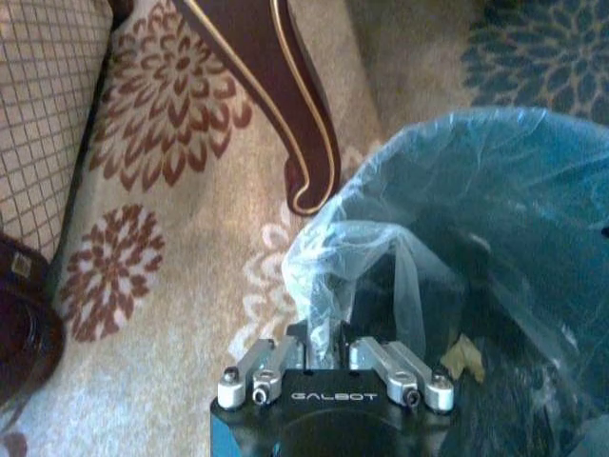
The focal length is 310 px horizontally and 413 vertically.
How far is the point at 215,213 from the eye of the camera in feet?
1.884

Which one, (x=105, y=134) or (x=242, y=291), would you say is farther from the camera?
(x=105, y=134)

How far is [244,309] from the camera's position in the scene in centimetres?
48.3

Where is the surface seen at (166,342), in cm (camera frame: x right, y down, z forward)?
(-23.1, 13.6, 49.5)

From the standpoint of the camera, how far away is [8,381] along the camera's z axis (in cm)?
44.7

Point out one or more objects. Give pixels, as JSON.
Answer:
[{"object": "trash bin", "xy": [495, 286]}]

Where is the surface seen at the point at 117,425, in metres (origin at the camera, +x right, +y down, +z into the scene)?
(-0.291, 0.222, 0.461)

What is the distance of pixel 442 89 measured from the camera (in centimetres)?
55.3

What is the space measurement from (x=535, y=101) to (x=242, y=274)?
523 mm

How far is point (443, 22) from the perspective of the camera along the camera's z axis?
2.021ft

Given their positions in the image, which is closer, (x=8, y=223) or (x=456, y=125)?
(x=456, y=125)

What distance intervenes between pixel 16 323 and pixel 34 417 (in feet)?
0.423

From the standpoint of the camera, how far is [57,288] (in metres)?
0.595

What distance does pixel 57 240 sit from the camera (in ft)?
1.887

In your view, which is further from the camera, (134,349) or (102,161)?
(102,161)

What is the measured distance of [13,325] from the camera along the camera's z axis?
1.510 feet

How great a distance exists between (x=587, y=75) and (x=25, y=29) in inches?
38.89

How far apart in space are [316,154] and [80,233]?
0.535 metres
